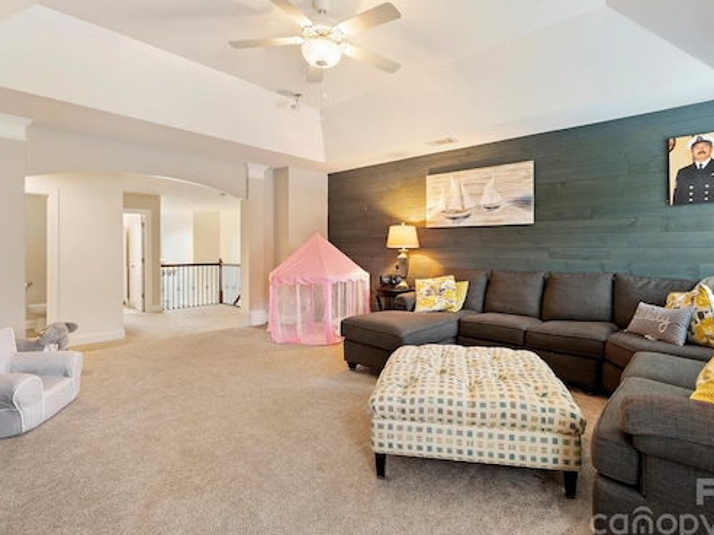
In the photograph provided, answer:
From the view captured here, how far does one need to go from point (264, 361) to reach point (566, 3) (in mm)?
4061

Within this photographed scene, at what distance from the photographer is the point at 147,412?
2988 mm

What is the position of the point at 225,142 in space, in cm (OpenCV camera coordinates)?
(-155, -150, 472)

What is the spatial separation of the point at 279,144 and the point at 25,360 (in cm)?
334

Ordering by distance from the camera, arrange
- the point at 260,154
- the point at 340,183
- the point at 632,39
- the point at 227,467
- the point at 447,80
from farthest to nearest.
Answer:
the point at 340,183
the point at 260,154
the point at 447,80
the point at 632,39
the point at 227,467

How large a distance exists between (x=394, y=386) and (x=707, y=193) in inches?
131

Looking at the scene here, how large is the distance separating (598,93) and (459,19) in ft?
4.63

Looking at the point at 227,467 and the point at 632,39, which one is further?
the point at 632,39

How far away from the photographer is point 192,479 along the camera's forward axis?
213 cm

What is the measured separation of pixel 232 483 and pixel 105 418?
4.58ft

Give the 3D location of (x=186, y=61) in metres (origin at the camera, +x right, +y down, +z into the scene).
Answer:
(-1.58, -1.93, 3.68)

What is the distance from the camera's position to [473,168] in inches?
187

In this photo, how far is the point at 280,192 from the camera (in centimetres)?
617

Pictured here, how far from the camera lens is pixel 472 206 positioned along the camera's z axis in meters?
4.76

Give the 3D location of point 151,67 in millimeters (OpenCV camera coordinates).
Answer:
(-1862, -1836, 3626)

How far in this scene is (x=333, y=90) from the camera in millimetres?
4284

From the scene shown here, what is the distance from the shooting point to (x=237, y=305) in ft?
29.0

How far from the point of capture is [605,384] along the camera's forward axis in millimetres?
2945

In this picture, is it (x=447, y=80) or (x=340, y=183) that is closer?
(x=447, y=80)

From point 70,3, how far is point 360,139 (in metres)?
3.00

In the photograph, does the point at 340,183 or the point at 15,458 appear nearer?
the point at 15,458

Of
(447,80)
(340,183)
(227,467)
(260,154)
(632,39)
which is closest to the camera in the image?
(227,467)

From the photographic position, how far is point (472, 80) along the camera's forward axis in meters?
3.59
